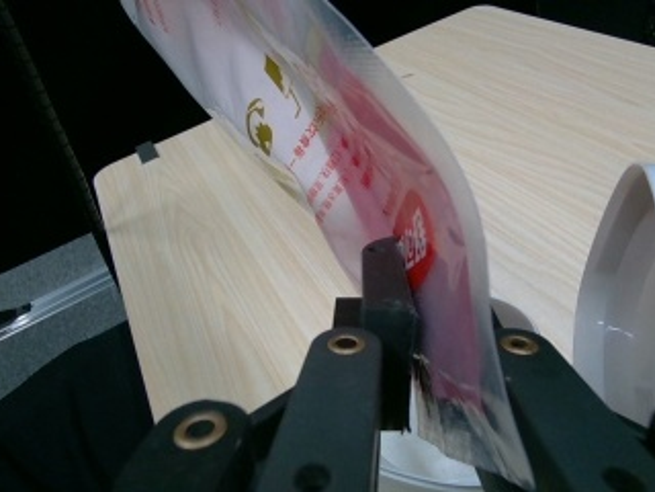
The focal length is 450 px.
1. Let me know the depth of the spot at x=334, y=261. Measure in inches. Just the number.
13.7
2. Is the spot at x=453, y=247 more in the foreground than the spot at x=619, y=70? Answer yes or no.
yes
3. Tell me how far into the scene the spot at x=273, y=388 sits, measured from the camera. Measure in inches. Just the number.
11.2
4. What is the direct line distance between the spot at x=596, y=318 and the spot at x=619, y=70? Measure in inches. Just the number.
16.7
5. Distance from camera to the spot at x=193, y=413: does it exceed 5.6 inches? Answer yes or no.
no
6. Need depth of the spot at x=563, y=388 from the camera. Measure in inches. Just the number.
2.4
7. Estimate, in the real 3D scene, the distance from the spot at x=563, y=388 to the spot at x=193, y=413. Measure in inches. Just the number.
2.1
